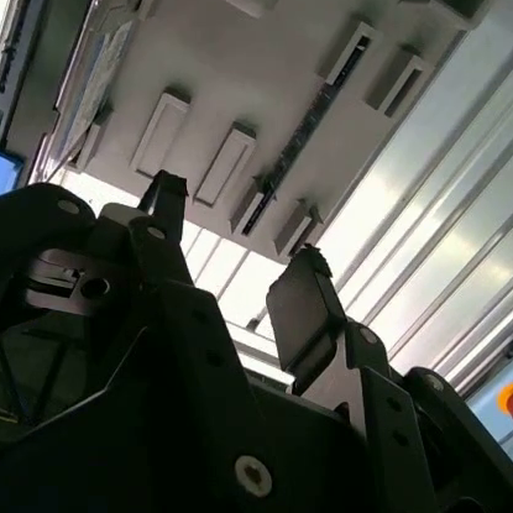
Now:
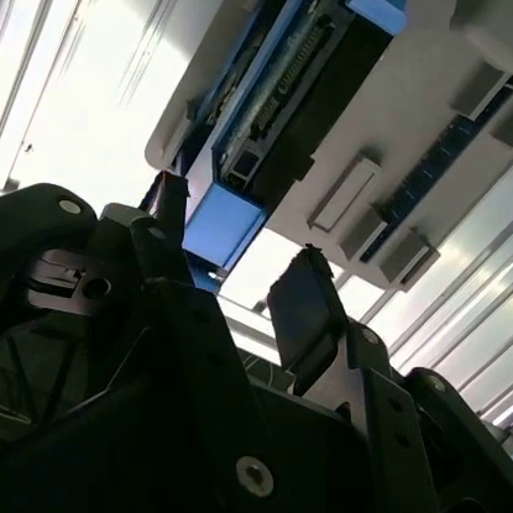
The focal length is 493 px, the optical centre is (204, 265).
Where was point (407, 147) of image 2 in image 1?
[280, 117]
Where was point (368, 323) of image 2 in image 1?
hidden
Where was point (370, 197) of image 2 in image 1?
[250, 170]
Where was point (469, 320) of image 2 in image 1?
[379, 295]
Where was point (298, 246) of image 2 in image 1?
[191, 223]
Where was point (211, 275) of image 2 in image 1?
out of view
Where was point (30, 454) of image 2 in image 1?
on the gripper
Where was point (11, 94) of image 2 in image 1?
out of view
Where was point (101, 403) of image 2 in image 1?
on the gripper
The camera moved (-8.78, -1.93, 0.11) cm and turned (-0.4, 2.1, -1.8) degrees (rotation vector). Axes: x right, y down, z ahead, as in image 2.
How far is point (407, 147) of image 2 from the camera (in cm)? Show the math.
In image 1: (280, 117)
Lens distortion: small
With the camera's turn undone = (280, 117) rotated by (0.4, -2.1, 1.8) degrees = (266, 116)
Shift in x = 266 - 407 = -141 px
Pixels from centre = 266 - 204 = 62 px
Depth = (focal length * move right - pixels from centre * move ahead) / shift = (493 * (-8.78) - 62 * 0.11) / (-141) = (-4328.54 - 6.82) / (-141) = -4335.36 / (-141) = 30.7 cm
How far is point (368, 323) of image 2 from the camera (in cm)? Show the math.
In image 1: hidden, so can't triangulate
Depth: about 38.8 cm
